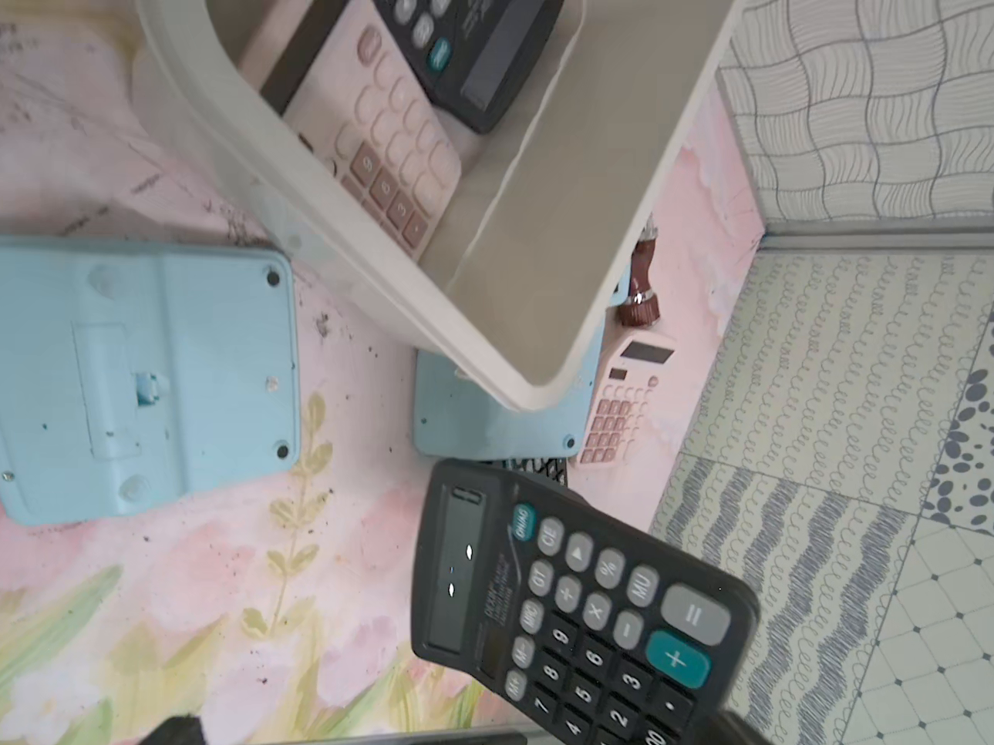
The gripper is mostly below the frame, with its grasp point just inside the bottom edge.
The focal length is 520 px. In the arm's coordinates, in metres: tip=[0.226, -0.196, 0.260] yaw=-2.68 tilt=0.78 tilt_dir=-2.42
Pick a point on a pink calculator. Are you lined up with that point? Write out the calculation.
Pink calculator: pixel (323, 62)
Where the gripper would land if lowered vertically: (139, 469)
Error right in the image ≈ 0.107 m
Error up in the image ≈ 0.176 m
Image right, in the arm's axes = (cos(yaw), sin(yaw)) = (cos(-2.68), sin(-2.68)) = (-0.895, -0.445)
Image up, in the arm's axes = (-sin(yaw), cos(yaw)) = (0.445, -0.895)
Move = error right × image right + error up × image up = 0.107 × (-0.895, -0.445) + 0.176 × (0.445, -0.895) = (-0.017, -0.205) m
New position = tip + move = (0.226, -0.196) + (-0.017, -0.205) = (0.209, -0.401) m
Length of the move = √((-0.017)² + (-0.205)²) = 0.206 m
Lined up (within 0.02 m)? 0.206 ≥ 0.02, so no
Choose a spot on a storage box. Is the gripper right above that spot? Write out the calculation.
Storage box: pixel (462, 319)
Where the gripper would land if lowered vertically: (139, 469)
Error right in the image ≈ 0.096 m
Error up in the image ≈ 0.064 m
Image right, in the arm's axes = (cos(yaw), sin(yaw)) = (cos(-2.68), sin(-2.68)) = (-0.895, -0.445)
Image up, in the arm's axes = (-sin(yaw), cos(yaw)) = (0.445, -0.895)
Move = error right × image right + error up × image up = 0.096 × (-0.895, -0.445) + 0.064 × (0.445, -0.895) = (-0.057, -0.100) m
New position = tip + move = (0.226, -0.196) + (-0.057, -0.100) = (0.169, -0.296) m
Length of the move = √((-0.057)² + (-0.100)²) = 0.115 m
Lined up (within 0.02 m)? 0.115 ≥ 0.02, so no
